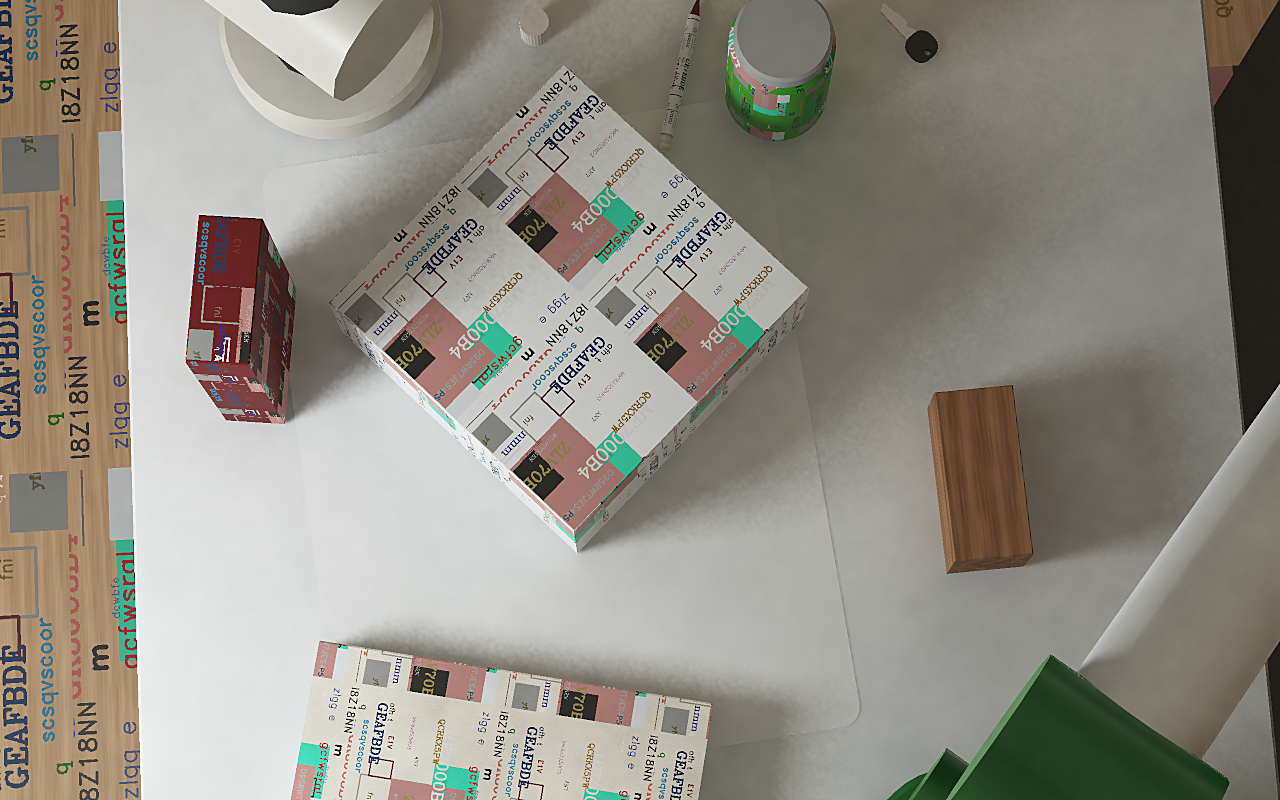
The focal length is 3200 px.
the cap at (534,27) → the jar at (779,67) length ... 0.2 meters
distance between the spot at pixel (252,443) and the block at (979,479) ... 0.5 meters
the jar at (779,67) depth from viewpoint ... 1.9 meters
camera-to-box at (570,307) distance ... 1.9 meters
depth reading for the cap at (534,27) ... 2.0 meters
